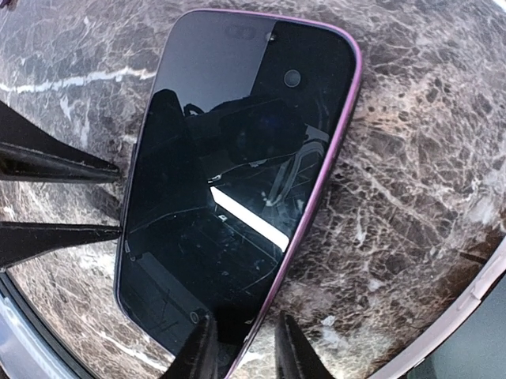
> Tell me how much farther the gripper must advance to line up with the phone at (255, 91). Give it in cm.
2.1
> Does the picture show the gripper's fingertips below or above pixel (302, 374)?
above
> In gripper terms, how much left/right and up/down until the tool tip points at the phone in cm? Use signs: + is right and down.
[0.3, -8.0]
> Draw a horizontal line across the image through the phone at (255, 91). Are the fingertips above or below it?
below
